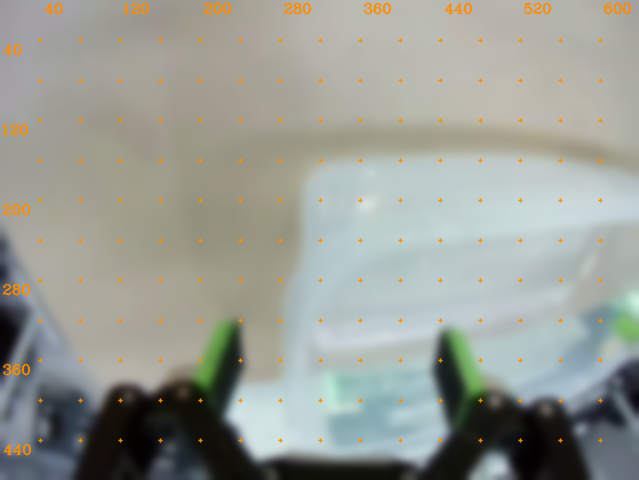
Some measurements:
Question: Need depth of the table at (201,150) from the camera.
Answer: About 18.1cm.

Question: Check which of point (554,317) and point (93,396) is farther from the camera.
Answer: Point (93,396) sits farther back.

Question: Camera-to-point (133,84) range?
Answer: It's 15.3cm away.

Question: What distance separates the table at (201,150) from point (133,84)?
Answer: My estimate is 5.2cm.

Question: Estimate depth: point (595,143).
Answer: Maybe 22.0cm.

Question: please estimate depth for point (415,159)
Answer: Close to 20.6cm.

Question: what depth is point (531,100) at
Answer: The camera is 19.3cm from point (531,100).

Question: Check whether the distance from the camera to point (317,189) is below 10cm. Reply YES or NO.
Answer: NO

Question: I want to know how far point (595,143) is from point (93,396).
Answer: They're about 230.2cm apart.

